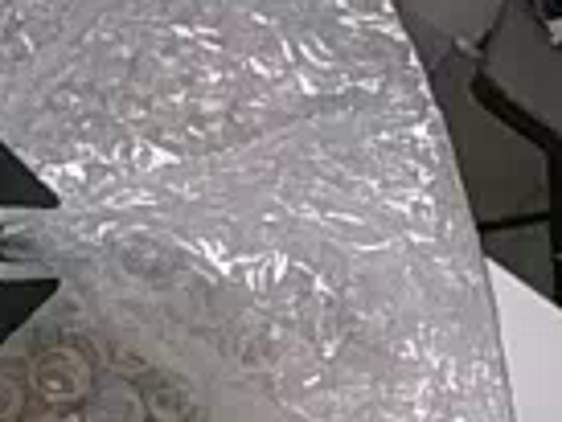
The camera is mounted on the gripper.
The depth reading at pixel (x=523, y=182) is 2.04 m.
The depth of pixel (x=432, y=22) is 3.37 m.
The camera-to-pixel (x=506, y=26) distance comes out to 1.40 m.
